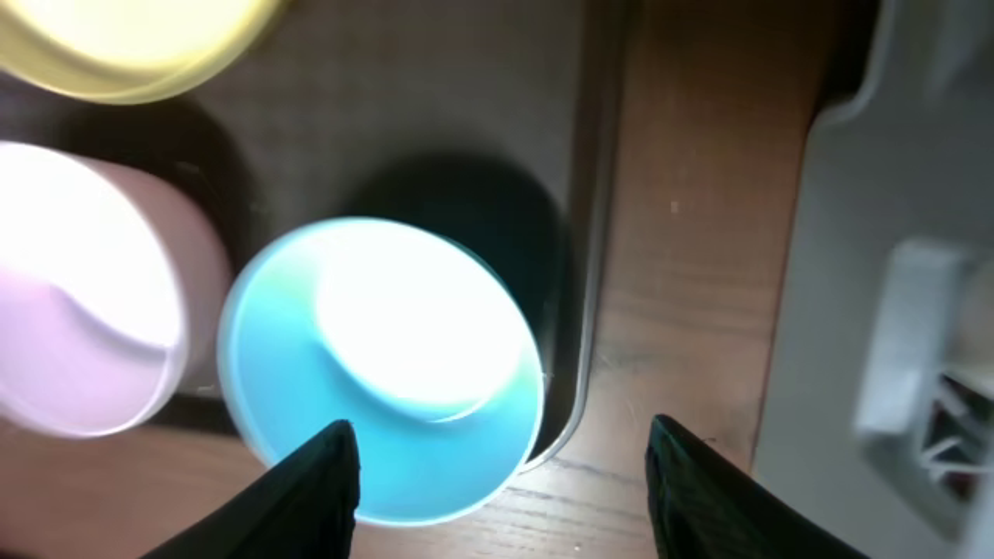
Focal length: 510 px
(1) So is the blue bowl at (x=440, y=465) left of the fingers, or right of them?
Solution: left
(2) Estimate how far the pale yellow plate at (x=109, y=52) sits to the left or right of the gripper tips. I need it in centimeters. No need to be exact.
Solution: 16 centimetres to the left
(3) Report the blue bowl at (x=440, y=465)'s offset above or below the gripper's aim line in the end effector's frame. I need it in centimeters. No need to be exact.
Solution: 9 centimetres down
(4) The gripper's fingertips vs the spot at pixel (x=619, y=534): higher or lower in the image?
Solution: higher
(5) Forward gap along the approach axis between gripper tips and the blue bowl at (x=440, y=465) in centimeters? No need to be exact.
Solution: 9 centimetres
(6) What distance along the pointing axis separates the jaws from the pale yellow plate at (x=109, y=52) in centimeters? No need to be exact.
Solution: 16 centimetres
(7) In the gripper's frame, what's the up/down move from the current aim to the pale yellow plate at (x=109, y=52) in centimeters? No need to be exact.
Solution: 7 centimetres up
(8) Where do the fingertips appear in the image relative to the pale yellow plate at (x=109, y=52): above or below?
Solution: below
